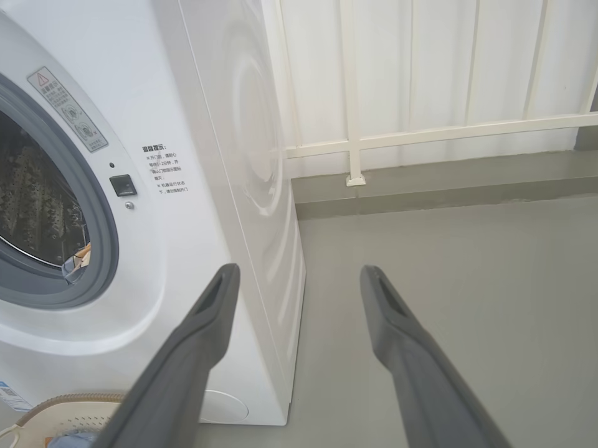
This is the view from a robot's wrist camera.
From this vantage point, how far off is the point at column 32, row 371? 46.3 cm
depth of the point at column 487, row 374 52.0 cm
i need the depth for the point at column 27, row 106 26.6 cm
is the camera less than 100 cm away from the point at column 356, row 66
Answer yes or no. Yes
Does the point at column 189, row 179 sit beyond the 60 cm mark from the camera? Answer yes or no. No
